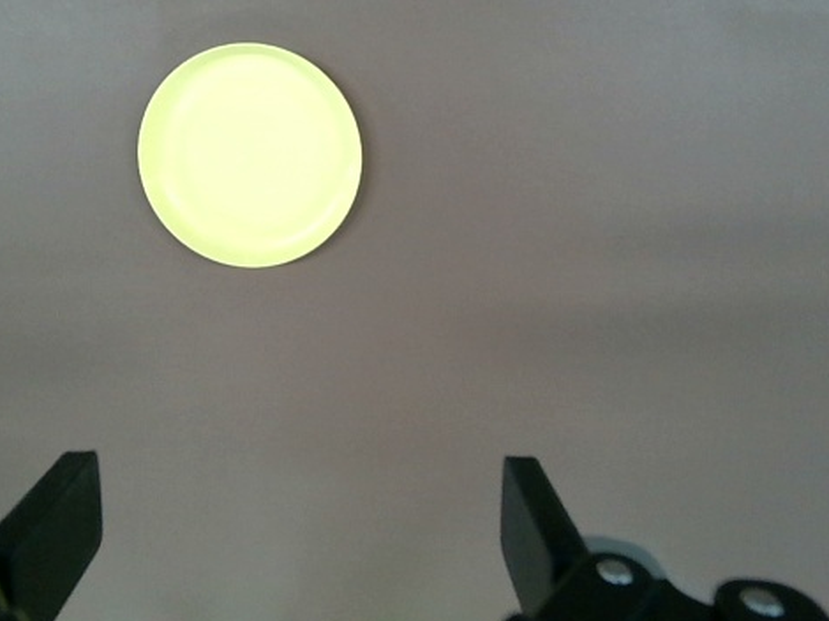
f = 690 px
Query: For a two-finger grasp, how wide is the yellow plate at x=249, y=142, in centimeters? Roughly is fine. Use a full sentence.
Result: The yellow plate at x=249, y=142 measures 19cm across.
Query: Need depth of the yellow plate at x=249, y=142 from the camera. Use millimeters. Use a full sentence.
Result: In camera coordinates, the yellow plate at x=249, y=142 has a depth of 574mm.
